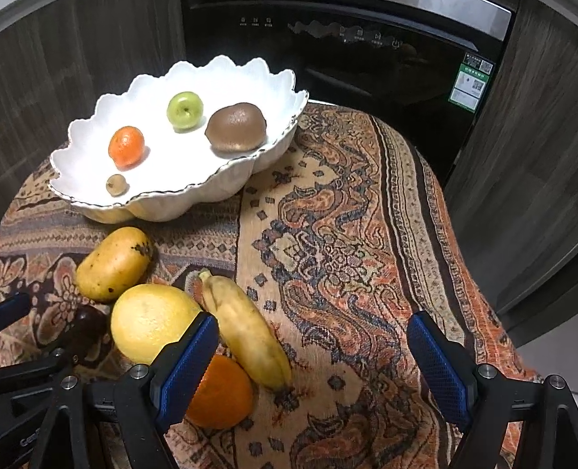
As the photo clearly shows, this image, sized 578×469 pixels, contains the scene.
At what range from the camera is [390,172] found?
278mm

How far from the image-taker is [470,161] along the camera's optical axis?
0.369m

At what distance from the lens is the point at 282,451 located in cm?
12.7

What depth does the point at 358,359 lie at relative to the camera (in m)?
0.161

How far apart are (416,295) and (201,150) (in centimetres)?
26.2

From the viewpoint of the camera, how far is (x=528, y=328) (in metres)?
0.428

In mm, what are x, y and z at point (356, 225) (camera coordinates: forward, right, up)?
(234, 58, 8)

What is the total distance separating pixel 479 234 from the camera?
454 mm

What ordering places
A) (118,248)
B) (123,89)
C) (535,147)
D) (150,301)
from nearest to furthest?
(150,301) → (118,248) → (535,147) → (123,89)

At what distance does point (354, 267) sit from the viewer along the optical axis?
20.7cm

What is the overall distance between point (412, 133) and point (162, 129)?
1.242 feet

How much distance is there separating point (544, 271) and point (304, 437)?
0.605 m

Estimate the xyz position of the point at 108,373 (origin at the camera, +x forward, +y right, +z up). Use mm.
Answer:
(151, -135, -100)

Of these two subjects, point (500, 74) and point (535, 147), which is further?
point (535, 147)

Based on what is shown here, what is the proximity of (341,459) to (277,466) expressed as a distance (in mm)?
39

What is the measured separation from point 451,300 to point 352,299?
0.271ft

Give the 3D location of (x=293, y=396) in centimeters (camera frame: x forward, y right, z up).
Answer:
(14.9, 0.1, -10.0)

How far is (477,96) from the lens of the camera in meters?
0.288

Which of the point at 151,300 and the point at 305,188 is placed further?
the point at 305,188

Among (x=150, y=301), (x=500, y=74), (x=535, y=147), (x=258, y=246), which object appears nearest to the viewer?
(x=150, y=301)

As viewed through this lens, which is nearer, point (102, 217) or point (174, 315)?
point (174, 315)

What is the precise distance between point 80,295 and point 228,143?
0.661 feet

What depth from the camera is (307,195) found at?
25.5 cm
